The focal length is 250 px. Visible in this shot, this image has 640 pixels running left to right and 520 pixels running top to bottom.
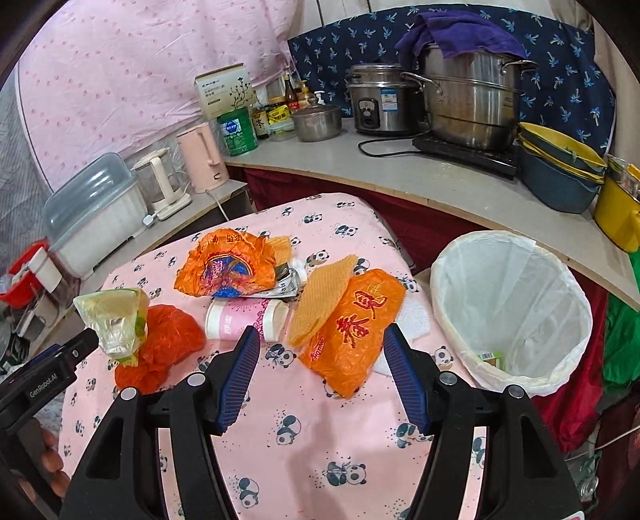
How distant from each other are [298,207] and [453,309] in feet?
1.20

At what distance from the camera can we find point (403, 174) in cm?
48.5

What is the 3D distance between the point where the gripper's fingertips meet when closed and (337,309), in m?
0.13

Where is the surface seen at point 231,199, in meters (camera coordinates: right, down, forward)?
(-0.292, -0.226, 0.747)

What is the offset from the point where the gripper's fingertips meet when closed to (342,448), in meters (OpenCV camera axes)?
(0.018, 0.126, 0.052)

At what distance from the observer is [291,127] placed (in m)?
0.86

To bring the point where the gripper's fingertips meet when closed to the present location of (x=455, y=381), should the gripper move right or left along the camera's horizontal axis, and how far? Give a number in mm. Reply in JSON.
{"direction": "right", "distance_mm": 44}

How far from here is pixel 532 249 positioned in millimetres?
285

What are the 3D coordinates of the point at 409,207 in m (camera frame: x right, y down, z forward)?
(0.175, -0.124, 0.465)

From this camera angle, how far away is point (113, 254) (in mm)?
621

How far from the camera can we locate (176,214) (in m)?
0.71

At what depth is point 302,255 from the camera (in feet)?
1.28

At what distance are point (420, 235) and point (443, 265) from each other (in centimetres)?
29.8

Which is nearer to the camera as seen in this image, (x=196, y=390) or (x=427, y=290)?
(x=196, y=390)

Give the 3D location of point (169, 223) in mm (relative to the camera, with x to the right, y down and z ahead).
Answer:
(-485, -145, 673)

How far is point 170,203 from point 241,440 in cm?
77.8

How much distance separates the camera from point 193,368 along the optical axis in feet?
0.88

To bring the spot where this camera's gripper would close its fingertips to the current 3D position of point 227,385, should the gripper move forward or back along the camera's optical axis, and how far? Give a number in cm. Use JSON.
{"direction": "back", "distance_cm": 5.5}

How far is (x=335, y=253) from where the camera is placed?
0.37 metres

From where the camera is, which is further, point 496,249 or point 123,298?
point 496,249

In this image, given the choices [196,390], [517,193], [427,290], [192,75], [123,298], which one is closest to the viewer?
[196,390]

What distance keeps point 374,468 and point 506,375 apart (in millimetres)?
153

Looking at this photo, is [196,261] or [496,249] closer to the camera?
[196,261]

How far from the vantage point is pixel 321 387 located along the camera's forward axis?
0.23 meters

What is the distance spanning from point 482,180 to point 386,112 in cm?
38.9

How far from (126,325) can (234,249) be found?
0.532ft

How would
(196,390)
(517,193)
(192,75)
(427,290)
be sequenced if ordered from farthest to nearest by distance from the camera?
(192,75), (517,193), (427,290), (196,390)
